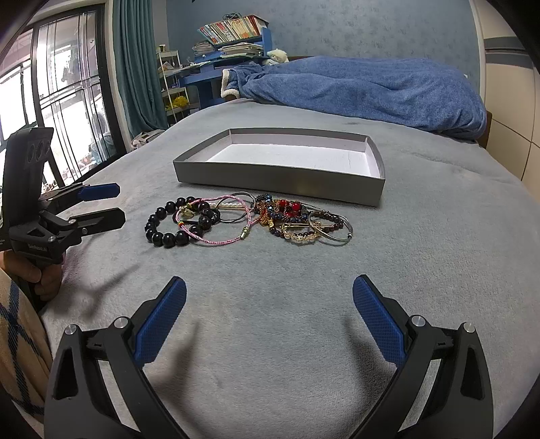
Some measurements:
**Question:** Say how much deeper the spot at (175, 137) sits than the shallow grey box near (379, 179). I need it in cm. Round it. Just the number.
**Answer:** 36

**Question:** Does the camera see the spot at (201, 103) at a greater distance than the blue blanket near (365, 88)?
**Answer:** yes

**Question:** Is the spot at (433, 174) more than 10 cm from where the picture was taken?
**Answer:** yes

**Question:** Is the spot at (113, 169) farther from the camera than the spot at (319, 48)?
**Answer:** no

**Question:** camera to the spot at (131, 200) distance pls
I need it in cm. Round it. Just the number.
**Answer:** 29

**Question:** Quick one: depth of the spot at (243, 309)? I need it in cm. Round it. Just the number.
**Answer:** 14

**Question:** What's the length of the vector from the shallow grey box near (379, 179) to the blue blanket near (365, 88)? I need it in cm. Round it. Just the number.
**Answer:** 84

